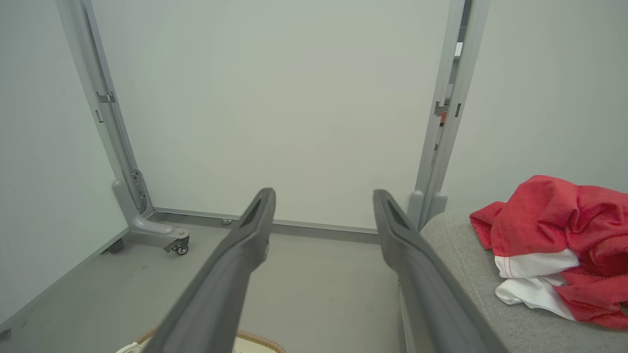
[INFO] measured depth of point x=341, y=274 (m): 0.717
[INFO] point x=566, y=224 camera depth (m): 0.260
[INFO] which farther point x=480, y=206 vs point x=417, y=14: point x=480, y=206
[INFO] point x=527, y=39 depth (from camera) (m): 0.523
